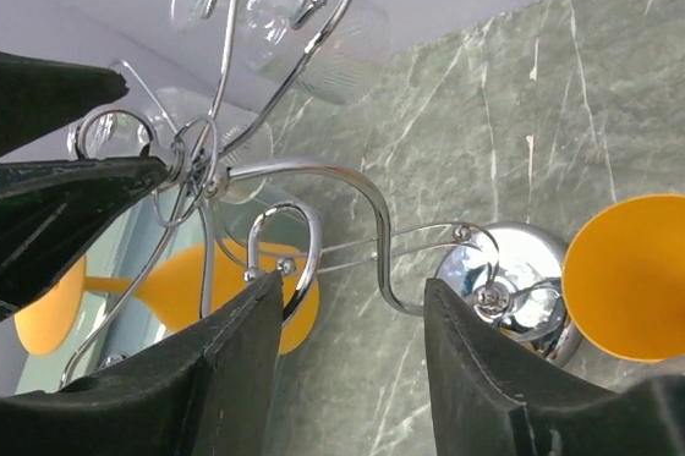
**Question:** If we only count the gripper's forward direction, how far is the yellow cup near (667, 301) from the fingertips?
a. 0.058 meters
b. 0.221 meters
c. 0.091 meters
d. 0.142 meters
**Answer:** c

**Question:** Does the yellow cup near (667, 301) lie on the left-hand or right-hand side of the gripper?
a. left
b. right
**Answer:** b

